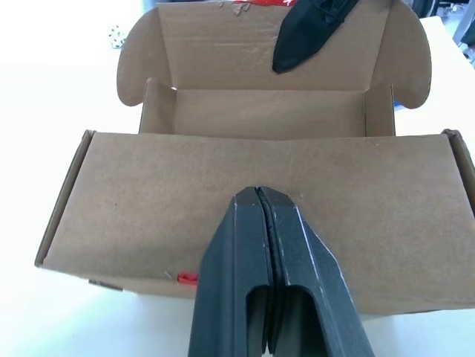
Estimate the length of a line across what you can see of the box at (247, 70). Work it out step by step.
Real size ≈ 24.6 cm
Edges: (117, 72), (429, 68)
Size in pixels = √((429 - 117)² + (72 - 68)²) = 312 px
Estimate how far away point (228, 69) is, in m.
0.28
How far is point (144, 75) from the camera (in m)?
0.26
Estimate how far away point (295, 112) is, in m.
0.28
